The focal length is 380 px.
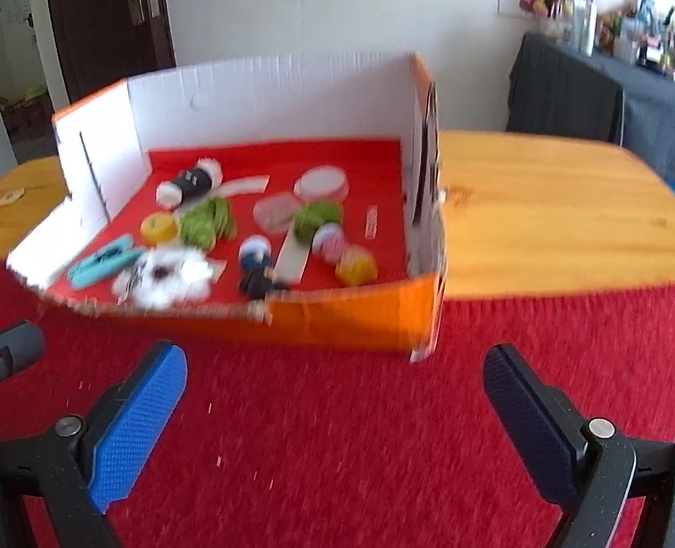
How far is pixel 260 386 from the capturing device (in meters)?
0.18

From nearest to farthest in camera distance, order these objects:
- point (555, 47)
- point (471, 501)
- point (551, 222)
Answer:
point (471, 501)
point (551, 222)
point (555, 47)

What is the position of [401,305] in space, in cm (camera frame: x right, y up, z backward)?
(2.7, -1.4, -16.2)

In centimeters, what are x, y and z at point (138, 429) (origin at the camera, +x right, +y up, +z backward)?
(-4.7, -3.8, -7.8)

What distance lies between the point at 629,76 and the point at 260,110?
0.86 metres

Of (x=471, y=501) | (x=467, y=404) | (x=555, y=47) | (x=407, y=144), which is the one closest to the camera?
(x=471, y=501)

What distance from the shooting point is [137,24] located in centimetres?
86.0

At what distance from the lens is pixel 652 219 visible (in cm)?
27.3

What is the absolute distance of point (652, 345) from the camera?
6.81 inches

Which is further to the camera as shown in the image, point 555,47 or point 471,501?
point 555,47

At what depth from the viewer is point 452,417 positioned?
164mm

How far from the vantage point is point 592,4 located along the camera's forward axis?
72.7 centimetres

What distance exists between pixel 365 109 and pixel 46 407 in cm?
32.5

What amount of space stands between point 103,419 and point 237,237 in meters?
0.22

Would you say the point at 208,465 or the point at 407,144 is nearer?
the point at 208,465

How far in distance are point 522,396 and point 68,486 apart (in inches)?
3.93

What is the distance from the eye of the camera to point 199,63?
1.24 m

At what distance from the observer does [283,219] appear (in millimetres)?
274

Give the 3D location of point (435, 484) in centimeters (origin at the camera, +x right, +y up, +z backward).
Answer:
(4.1, -9.0, -14.1)

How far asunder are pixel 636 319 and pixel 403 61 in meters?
0.26

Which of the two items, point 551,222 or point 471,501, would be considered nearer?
point 471,501

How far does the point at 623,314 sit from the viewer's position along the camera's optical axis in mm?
195

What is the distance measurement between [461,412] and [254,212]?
201 millimetres
